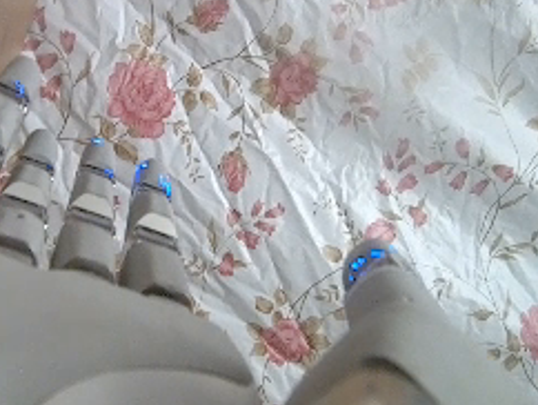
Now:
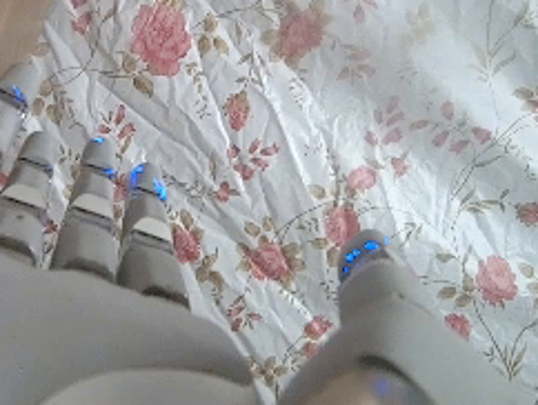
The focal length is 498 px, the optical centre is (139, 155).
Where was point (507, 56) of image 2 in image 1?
[516, 85]
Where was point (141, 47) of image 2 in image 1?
[119, 109]
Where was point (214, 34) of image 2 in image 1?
[200, 88]
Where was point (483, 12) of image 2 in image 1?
[484, 41]
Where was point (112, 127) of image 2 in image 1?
hidden
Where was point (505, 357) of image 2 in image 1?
out of view
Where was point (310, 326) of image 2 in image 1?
out of view
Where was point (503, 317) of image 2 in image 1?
out of view
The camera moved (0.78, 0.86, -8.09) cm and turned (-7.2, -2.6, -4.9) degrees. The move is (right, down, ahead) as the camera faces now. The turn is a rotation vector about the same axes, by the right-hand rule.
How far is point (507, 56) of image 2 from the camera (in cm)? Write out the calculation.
In image 1: (516, 85)
Lens distortion: small, but non-square pixels can throw off triangulation
Estimated depth: about 62.5 cm
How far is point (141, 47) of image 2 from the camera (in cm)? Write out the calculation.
In image 1: (119, 109)
Lens distortion: small, but non-square pixels can throw off triangulation
Estimated depth: about 61.7 cm
